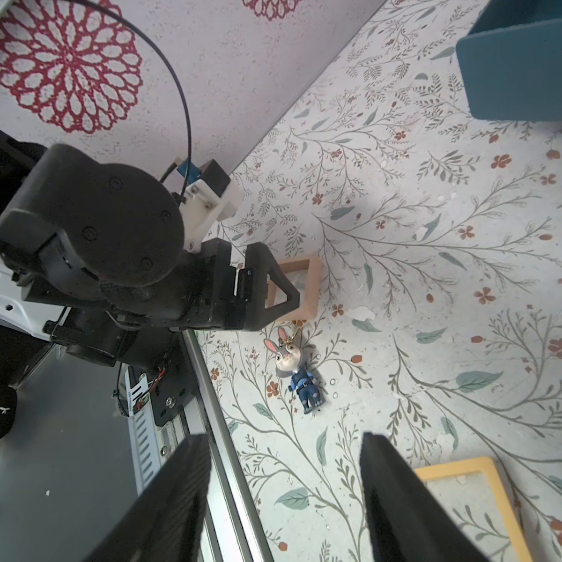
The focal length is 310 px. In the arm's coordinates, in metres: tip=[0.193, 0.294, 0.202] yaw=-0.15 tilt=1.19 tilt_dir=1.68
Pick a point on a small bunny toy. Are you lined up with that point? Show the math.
Small bunny toy: pixel (289, 354)
Spot straight below the gripper: (427, 499)
Gap right in the picture ≈ -0.094 m
Gap up in the picture ≈ 0.111 m
Picture right, in the arm's axes = (cos(yaw), sin(yaw)) = (cos(-0.15), sin(-0.15)) = (0.989, -0.149)
Picture up, in the arm's axes = (-sin(yaw), cos(yaw)) = (0.149, 0.989)
Move = gap right · picture right + gap up · picture up = -0.094 · (0.989, -0.149) + 0.111 · (0.149, 0.989) = (-0.076, 0.124) m
Goal = tip + move = (0.193, 0.294) + (-0.076, 0.124) = (0.117, 0.418) m
Distance to move = √((-0.076)² + 0.124²) = 0.145 m
Lined up (within 0.02 m)? 0.145 ≥ 0.02, so no
